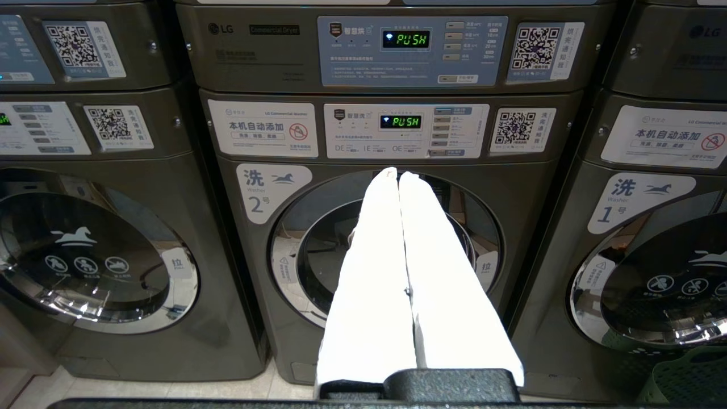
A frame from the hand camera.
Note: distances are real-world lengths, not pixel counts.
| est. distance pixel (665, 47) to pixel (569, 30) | 5.7in |
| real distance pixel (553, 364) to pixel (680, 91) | 31.8in |
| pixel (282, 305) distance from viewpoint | 38.1in |
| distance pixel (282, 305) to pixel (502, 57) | 29.8in |
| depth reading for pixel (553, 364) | 42.2in |
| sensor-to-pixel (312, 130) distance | 25.7in |
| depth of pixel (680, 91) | 22.8in |
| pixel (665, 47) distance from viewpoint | 21.6in |
